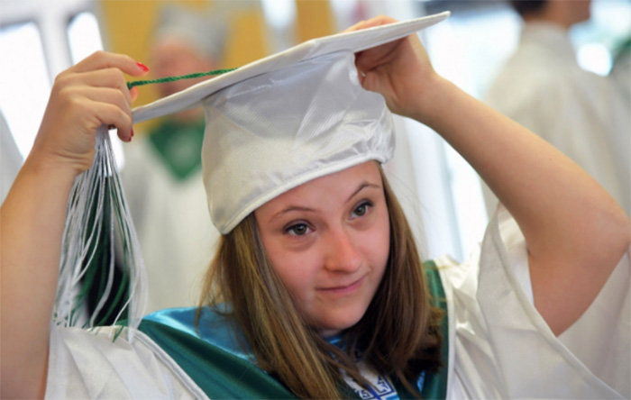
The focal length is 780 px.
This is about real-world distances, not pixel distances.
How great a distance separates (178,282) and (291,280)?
209 cm

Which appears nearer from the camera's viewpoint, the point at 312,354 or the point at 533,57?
the point at 312,354

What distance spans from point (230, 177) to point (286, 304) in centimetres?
23

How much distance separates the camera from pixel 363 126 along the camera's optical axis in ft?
4.22

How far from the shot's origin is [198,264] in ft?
9.49

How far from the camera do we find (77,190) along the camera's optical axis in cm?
119

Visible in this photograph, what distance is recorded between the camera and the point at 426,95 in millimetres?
1424

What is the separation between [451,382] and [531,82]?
1517 mm

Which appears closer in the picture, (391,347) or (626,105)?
(391,347)

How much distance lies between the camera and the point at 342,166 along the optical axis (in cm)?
125

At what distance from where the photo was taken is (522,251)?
143 cm

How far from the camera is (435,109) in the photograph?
1.42 meters

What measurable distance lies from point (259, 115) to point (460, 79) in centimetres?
315

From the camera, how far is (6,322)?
1045 mm

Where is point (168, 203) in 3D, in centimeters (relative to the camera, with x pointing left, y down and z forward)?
(62, 1, 328)

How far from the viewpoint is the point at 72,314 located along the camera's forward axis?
1278 mm

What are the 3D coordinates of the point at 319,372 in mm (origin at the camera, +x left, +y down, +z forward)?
(-7, 287, 1289)

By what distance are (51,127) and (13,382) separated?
0.36 m

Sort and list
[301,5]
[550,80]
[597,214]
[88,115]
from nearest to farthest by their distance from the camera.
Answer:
[88,115], [597,214], [550,80], [301,5]

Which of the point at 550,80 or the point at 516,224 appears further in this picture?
the point at 550,80

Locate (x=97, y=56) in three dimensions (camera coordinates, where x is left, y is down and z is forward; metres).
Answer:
(0.33, -0.22, 1.18)

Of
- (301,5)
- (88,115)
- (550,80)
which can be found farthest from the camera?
(301,5)

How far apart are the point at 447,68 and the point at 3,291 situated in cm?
349
